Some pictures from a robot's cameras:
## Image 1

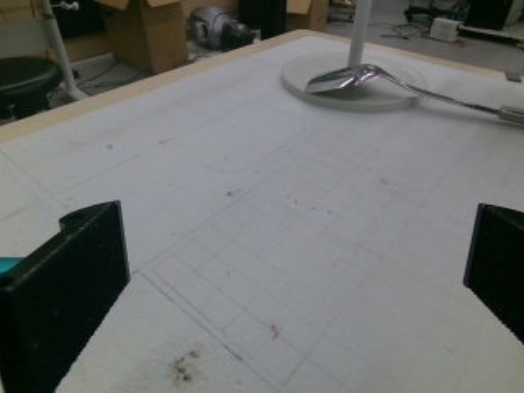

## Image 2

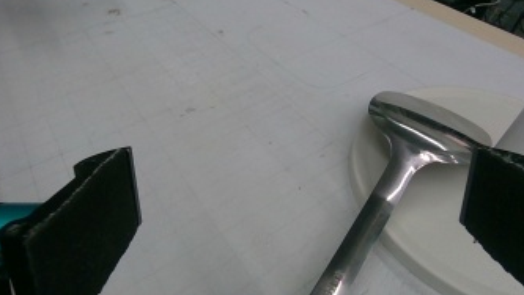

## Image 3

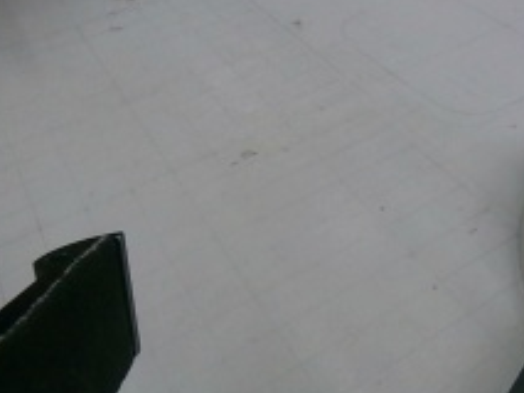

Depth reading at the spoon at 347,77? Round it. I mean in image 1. 47 centimetres
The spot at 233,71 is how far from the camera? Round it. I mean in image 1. 56 centimetres
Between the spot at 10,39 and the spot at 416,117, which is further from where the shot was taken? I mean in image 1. the spot at 10,39
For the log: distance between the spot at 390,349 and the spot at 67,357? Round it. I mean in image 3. 16 centimetres
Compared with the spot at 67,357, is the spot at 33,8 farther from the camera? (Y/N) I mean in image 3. Y
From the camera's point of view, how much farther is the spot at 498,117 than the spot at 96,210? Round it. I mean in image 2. 22 centimetres
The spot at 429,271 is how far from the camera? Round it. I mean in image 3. 23 centimetres
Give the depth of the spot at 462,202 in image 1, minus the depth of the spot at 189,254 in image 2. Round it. 10 centimetres
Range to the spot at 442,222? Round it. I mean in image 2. 22 centimetres
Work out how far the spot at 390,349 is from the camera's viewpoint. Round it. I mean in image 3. 21 centimetres
